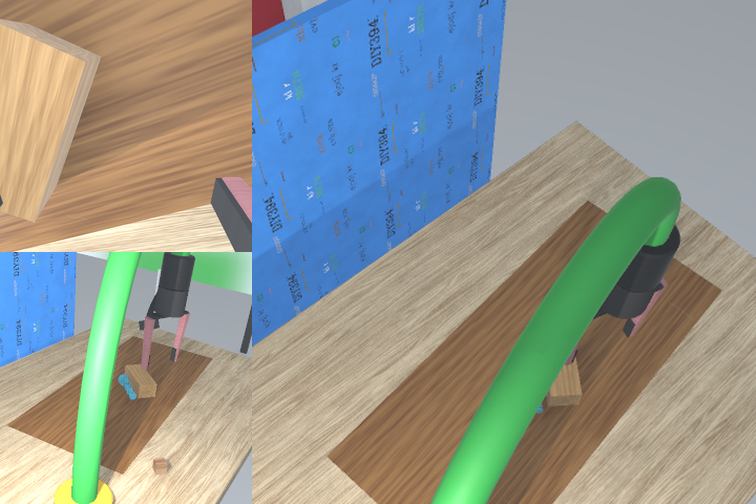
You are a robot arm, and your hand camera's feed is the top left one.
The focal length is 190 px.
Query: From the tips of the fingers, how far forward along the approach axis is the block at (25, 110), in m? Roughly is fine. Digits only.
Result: 0.02
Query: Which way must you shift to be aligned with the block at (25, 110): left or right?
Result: left
